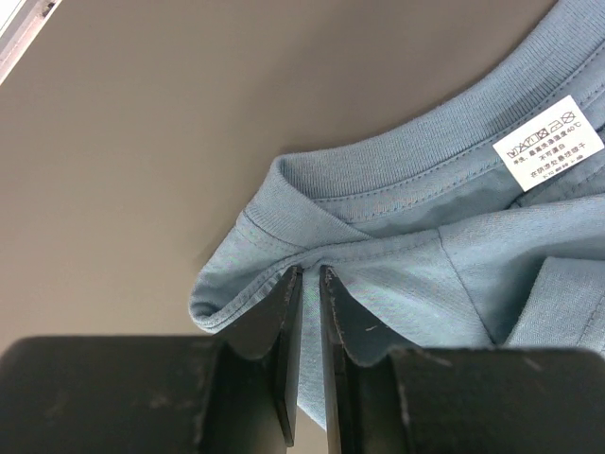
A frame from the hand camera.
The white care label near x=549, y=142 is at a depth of 12 cm.
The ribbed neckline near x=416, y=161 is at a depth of 13 cm.
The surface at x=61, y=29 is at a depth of 13 cm.
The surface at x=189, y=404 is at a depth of 3 cm.
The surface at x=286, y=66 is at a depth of 13 cm.
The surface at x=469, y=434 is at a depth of 3 cm.
